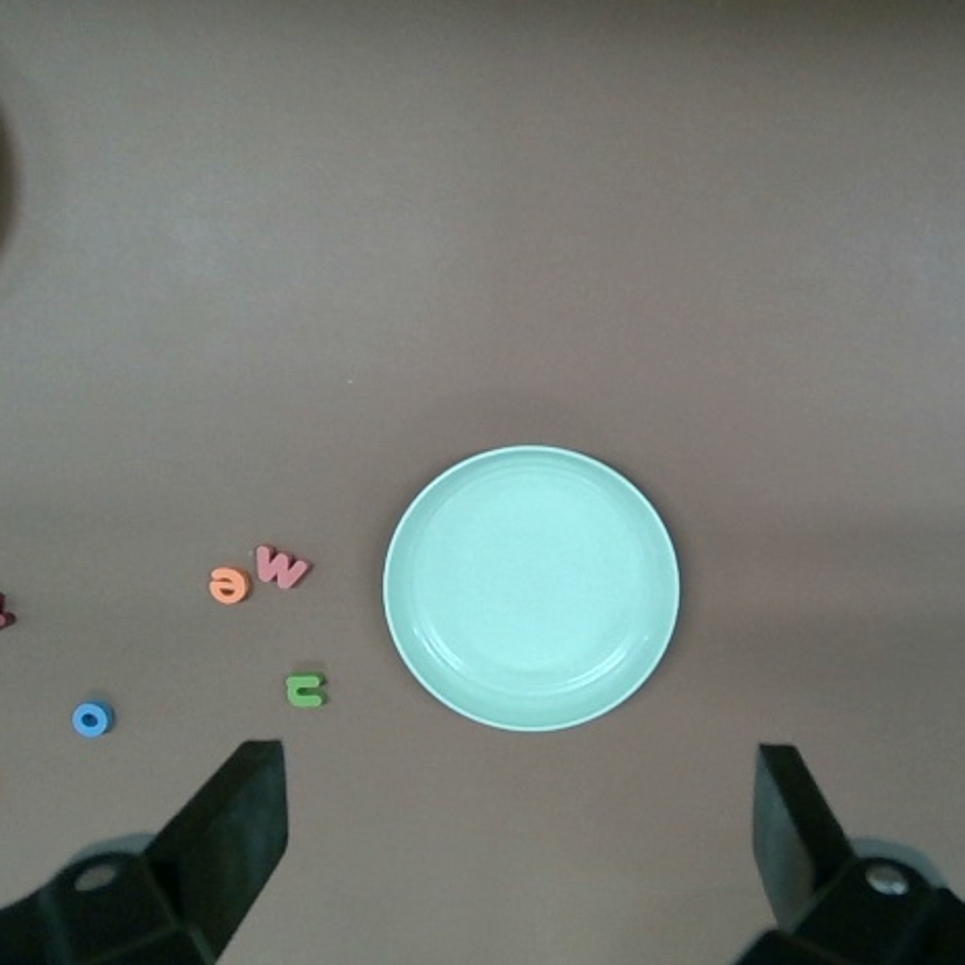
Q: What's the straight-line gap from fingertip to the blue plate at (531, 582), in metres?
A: Distance is 0.398 m.
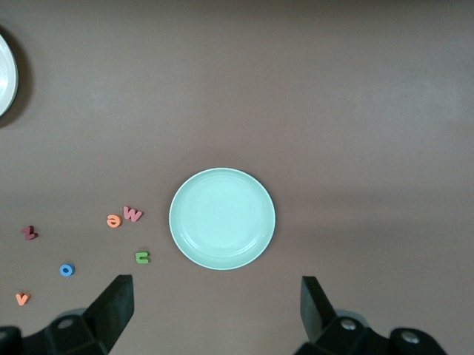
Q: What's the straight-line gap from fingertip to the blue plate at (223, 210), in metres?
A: Distance is 0.394 m.
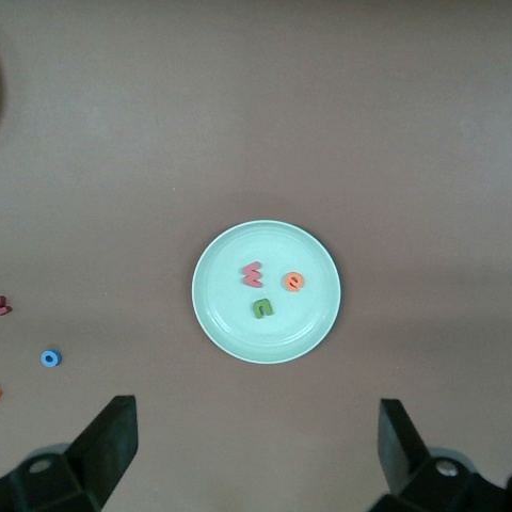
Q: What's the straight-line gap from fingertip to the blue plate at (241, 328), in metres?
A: Distance is 0.426 m.
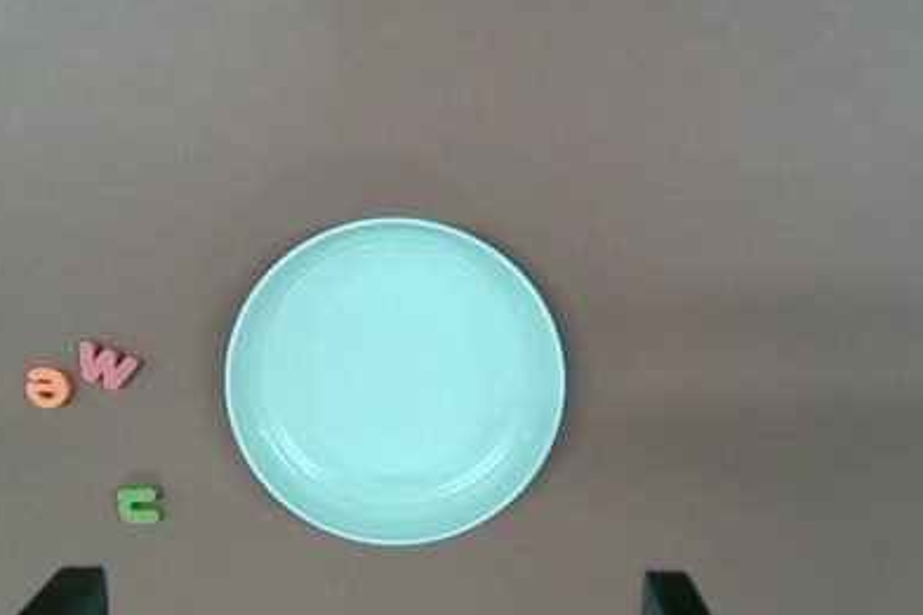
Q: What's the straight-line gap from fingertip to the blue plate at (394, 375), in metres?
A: Distance is 0.393 m.
